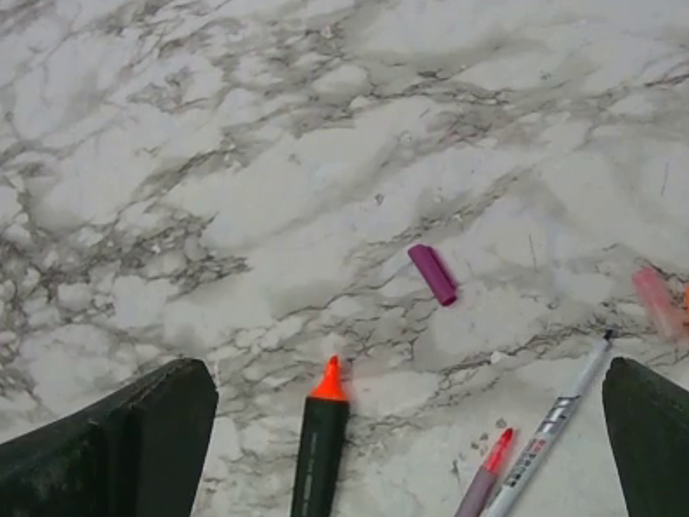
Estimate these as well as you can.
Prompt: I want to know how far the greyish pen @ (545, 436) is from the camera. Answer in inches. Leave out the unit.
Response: 13.4

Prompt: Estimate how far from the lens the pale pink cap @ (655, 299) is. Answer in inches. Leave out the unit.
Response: 13.1

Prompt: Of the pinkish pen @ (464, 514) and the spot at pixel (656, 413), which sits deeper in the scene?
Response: pinkish pen @ (464, 514)

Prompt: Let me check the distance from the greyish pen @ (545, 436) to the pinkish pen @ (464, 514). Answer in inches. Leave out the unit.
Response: 2.4

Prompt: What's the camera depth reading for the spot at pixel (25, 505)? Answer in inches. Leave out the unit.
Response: 3.4

